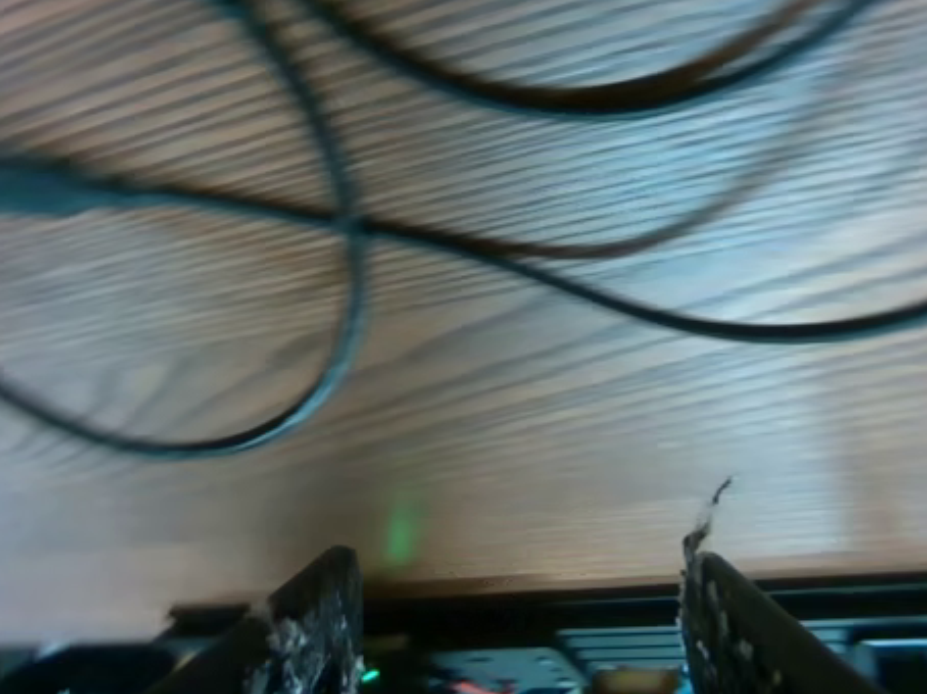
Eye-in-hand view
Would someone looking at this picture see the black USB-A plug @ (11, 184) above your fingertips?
yes

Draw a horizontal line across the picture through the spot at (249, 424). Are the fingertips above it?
no

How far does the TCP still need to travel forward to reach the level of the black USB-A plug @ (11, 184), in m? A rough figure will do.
0.08 m

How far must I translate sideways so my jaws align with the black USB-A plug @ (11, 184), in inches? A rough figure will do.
left: 5 in

